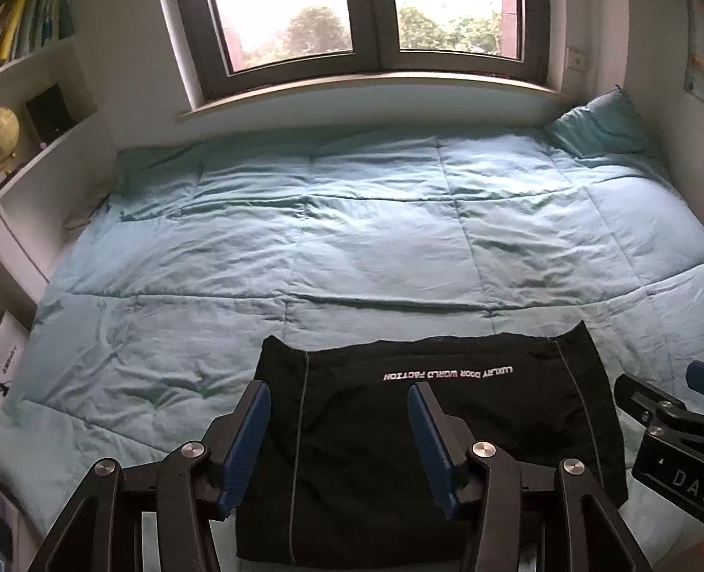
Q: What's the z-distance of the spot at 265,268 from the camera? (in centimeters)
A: ~64.4 cm.
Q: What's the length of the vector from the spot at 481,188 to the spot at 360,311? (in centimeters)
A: ~47.3 cm.
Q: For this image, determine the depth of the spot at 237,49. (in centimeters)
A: ~82.0 cm.
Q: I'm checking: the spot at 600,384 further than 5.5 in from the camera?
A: Yes.
